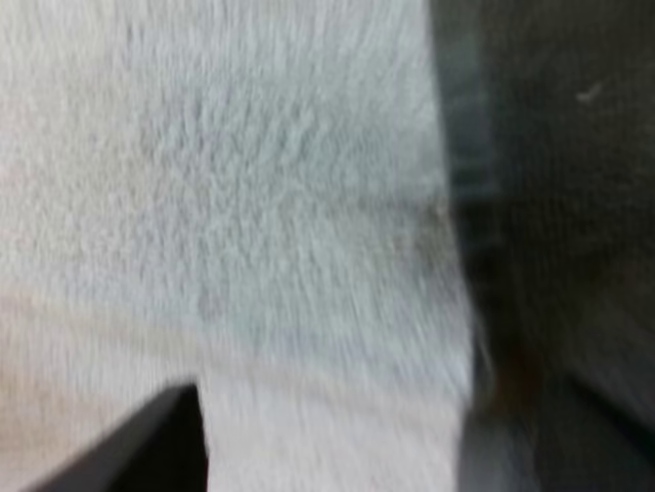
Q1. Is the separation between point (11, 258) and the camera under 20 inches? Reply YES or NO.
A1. YES

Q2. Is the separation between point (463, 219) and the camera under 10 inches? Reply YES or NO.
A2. YES

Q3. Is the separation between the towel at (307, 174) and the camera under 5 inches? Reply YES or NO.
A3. NO

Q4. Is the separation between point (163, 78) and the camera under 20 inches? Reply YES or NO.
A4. YES

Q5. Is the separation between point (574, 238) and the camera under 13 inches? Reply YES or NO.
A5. YES

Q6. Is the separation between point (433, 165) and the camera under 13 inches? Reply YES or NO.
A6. YES

